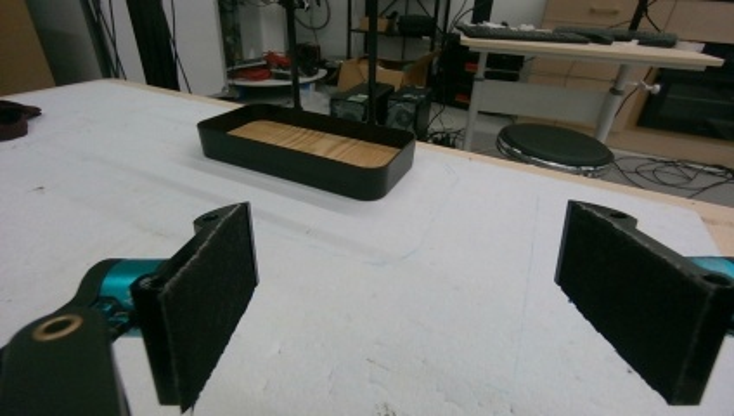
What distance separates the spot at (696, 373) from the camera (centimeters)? It's 6.7 cm away.
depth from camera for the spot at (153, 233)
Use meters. The depth is 0.256 m.
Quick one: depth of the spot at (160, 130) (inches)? Looks like 16.6 in.
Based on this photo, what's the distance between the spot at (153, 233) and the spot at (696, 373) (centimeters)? Around 27.9 cm.
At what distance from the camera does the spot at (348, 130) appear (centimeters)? The spot at (348, 130) sits about 39.4 cm away.
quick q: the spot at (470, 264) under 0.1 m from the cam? No.
